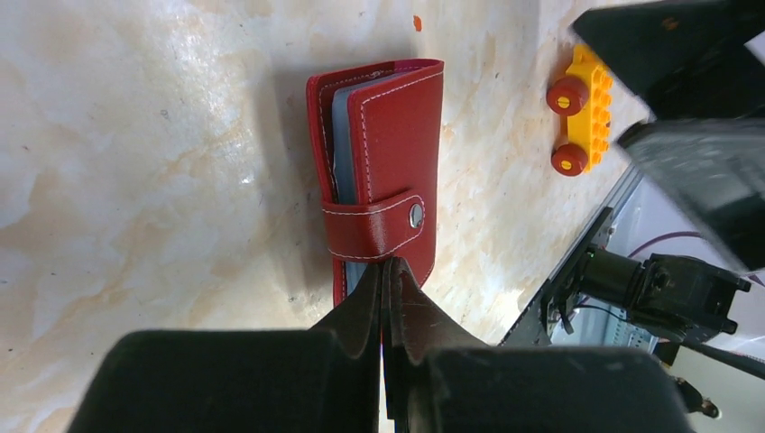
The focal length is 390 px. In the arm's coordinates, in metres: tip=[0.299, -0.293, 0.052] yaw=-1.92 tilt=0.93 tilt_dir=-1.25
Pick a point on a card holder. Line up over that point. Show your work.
Card holder: at (375, 101)
Where the gripper would land: (328, 239)
Gap right in the picture ≈ -0.005 m (measured in the arm's xy plane; from this camera angle, the point appears right of the landing spot)
Gap up in the picture ≈ 0.061 m
Picture right, in the arm's axes = (cos(yaw), sin(yaw)) = (cos(-1.92), sin(-1.92)) = (-0.342, -0.940)
Picture up, in the arm's axes = (-sin(yaw), cos(yaw)) = (0.940, -0.342)
Move = gap right × picture right + gap up × picture up = -0.005 × (-0.342, -0.940) + 0.061 × (0.940, -0.342) = (0.059, -0.016) m
New position = tip + move = (0.299, -0.293) + (0.059, -0.016) = (0.358, -0.309) m
Distance to move = √(0.059² + (-0.016)²) = 0.061 m
Lined up before the move (within 0.02 m)? 0.061 ≥ 0.02, so no
